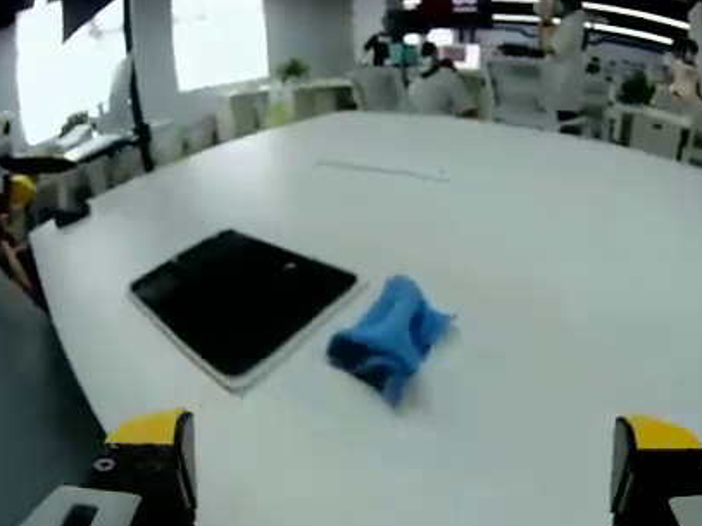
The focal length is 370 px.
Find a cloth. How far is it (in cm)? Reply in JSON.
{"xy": [392, 337], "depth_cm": 23.2}
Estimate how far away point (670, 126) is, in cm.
198.4
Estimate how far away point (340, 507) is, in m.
0.163
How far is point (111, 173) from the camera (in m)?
2.303
